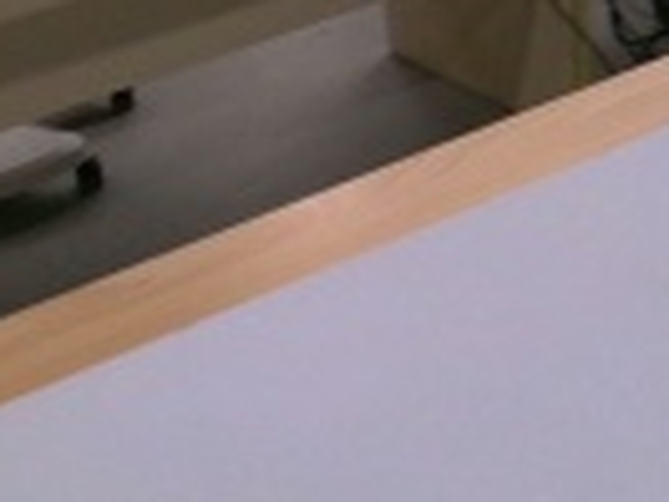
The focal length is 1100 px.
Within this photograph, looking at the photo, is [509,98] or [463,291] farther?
[509,98]

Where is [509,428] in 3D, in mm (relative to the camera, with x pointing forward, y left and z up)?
(340, -54, -56)

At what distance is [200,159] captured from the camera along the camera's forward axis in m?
1.916

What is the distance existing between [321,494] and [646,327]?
0.130 m

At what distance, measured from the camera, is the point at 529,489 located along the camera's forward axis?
31.7 centimetres

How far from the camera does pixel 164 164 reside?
75.77 inches

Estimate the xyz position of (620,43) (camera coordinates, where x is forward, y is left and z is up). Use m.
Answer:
(1.854, -0.463, 0.332)

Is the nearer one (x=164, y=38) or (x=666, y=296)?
(x=666, y=296)

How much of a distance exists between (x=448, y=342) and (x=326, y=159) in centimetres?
147.9

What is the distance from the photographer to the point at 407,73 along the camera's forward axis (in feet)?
6.854

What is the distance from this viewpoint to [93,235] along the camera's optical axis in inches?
68.23

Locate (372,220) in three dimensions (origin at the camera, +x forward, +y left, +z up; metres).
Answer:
(0.503, -0.017, 0.013)

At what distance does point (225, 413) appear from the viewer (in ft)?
1.204

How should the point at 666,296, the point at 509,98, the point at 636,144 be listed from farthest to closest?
the point at 509,98
the point at 636,144
the point at 666,296

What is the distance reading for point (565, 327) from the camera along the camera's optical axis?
384 millimetres

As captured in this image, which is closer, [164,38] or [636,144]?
[636,144]

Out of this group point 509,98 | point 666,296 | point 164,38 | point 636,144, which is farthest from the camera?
point 509,98

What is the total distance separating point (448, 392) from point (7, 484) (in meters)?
0.148

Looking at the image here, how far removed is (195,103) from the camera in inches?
83.53

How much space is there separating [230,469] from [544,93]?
1555 millimetres

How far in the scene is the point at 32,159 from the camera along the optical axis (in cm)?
175.9

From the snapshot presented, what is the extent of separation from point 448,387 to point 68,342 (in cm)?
17.6

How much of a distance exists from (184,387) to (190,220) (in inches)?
53.66
